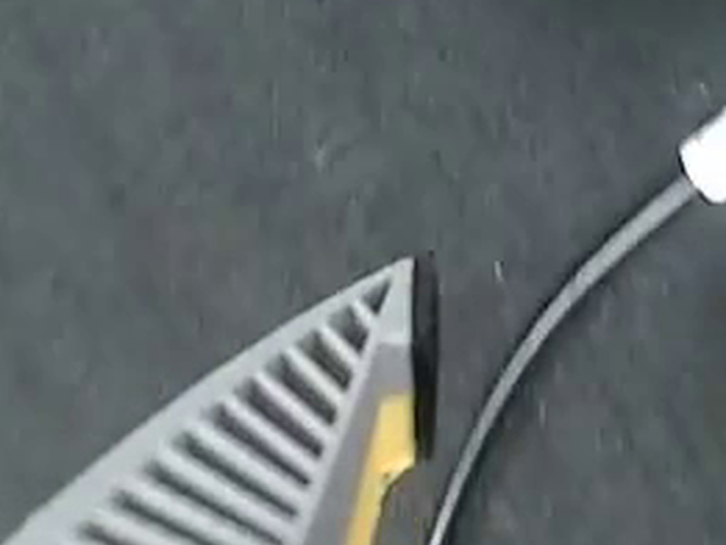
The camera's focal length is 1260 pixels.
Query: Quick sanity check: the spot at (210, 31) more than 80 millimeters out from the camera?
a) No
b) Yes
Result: b) Yes
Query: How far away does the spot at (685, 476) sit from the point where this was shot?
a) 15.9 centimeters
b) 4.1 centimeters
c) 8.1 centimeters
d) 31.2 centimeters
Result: a) 15.9 centimeters
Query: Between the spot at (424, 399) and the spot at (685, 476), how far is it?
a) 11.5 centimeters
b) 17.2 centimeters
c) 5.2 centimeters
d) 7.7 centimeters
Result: c) 5.2 centimeters
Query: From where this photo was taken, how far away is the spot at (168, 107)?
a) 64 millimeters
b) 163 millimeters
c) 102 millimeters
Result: b) 163 millimeters
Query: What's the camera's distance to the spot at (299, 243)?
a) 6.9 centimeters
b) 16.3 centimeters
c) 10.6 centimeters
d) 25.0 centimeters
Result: b) 16.3 centimeters
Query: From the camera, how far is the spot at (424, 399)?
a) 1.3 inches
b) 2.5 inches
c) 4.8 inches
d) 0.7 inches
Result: c) 4.8 inches
